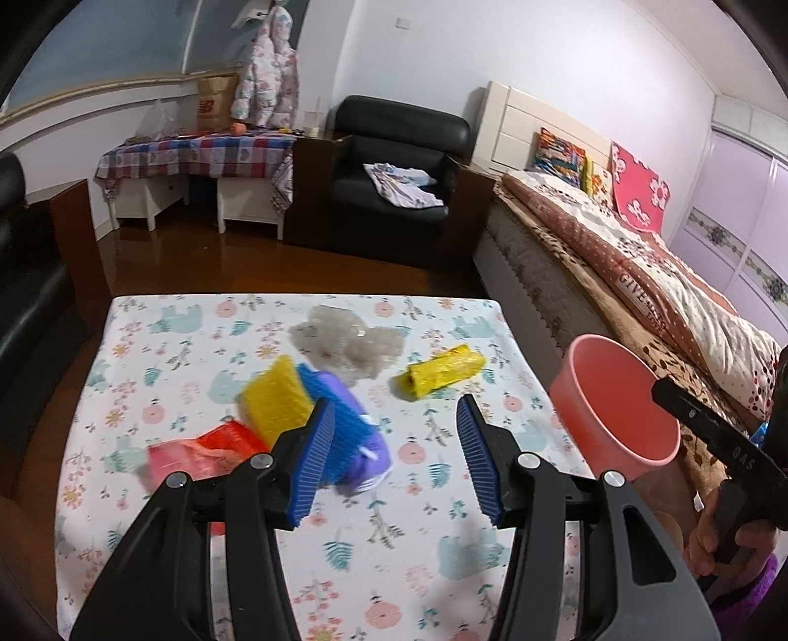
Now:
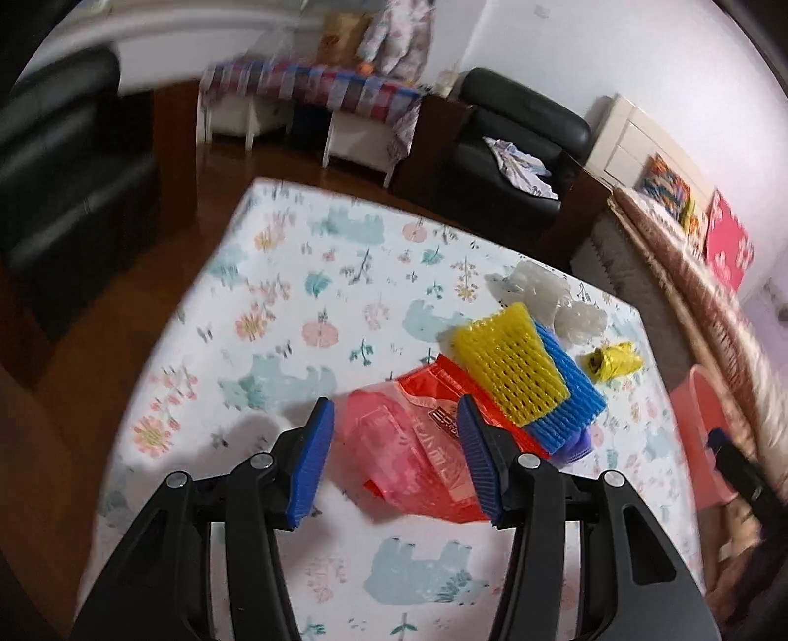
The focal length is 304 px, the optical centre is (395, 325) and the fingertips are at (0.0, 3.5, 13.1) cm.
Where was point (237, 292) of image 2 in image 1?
[105, 394]
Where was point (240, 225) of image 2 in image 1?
[105, 340]
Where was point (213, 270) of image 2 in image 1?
[89, 383]
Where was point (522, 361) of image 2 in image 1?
[283, 407]
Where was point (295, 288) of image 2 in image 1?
[138, 383]
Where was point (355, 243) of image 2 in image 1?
[180, 334]
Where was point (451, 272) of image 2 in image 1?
[256, 336]
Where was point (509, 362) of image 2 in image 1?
[274, 411]
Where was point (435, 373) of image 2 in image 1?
[224, 430]
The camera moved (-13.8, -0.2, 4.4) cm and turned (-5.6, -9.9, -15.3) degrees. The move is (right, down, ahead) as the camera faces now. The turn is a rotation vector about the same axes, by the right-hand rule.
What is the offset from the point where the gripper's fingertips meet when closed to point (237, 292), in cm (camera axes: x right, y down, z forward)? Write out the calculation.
Match in image 1: (105, 394)
Lens distortion: too large to triangulate
Depth by eye ≈ 18.4 cm
Right of the camera ≈ -10.6 cm
Down from the camera ≈ -2.2 cm
From the fingertips = (right, down, depth) - fingertips = (-10.6, -2.2, 18.4) - (0.0, 3.5, 13.1) = (-10.6, -5.7, 5.3) cm
If I closed now, would that point be between the fingertips? no
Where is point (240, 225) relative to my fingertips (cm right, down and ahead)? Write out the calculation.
Match in image 1: (105, 340)
Lens distortion: too large to triangulate
Depth by eye ≈ 21.9 cm
Right of the camera ≈ -12.9 cm
Down from the camera ≈ -8.3 cm
From the fingertips = (right, down, depth) - fingertips = (-12.9, -8.3, 21.9) - (0.0, 3.5, 13.1) = (-12.9, -11.8, 8.8) cm
If I closed now, would that point be between the fingertips? no
